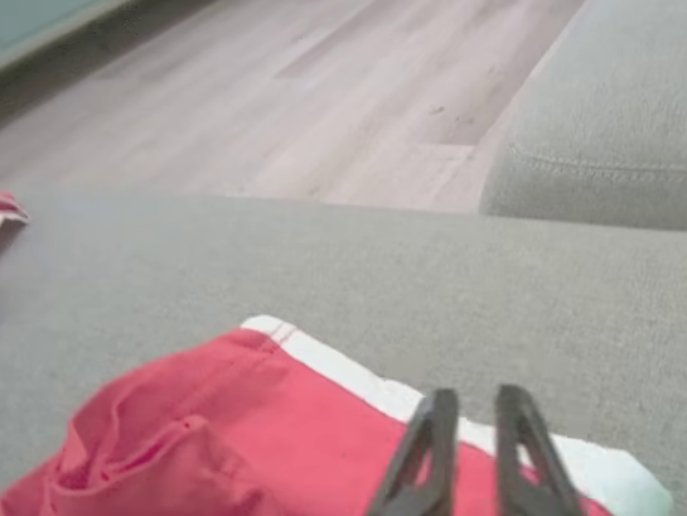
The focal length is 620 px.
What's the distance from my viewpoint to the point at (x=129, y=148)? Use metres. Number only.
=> 1.69
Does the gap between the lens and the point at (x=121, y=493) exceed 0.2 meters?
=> no
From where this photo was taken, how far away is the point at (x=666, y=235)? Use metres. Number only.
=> 0.32
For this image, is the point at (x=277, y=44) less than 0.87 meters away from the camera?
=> no
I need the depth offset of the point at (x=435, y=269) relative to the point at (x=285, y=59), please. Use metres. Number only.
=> -1.60
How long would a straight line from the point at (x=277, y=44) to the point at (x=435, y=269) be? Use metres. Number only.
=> 1.86
